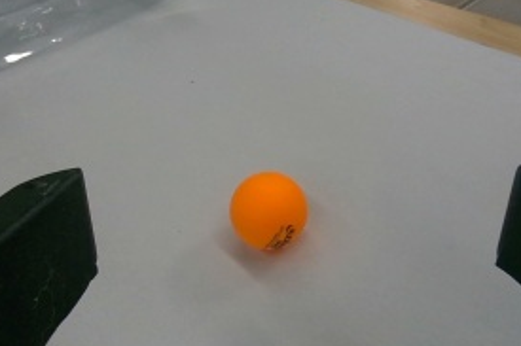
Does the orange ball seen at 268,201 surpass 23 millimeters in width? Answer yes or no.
yes

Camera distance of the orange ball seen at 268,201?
199 millimeters

